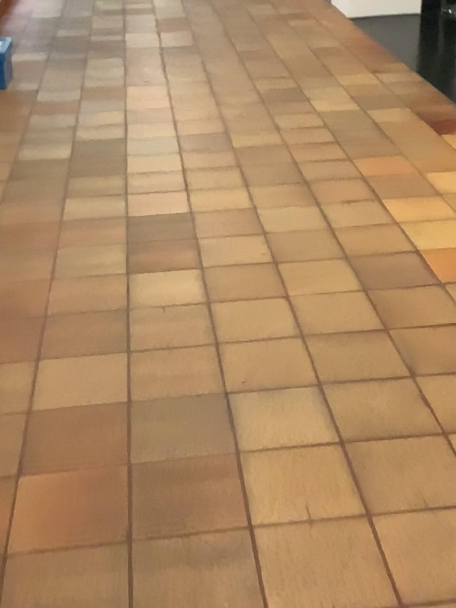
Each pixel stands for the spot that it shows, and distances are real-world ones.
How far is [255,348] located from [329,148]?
1792 mm

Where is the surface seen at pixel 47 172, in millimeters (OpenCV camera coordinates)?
(-795, -576, 3815)

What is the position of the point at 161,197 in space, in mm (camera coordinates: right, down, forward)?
(-270, -433, 3529)

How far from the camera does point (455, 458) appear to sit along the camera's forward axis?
2.05 m

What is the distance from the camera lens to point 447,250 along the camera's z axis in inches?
119

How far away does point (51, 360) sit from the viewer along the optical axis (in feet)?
8.16

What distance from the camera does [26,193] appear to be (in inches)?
142

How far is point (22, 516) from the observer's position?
6.37 feet

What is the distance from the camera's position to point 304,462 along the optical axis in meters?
2.06

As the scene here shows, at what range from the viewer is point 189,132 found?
4.28 meters

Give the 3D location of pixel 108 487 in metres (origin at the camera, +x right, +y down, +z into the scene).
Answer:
(-0.27, 0.41, 2.02)

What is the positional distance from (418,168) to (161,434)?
2.07 meters

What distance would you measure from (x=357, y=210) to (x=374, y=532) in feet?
5.72

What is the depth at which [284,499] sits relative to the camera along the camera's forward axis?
196cm

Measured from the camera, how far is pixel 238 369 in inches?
95.6
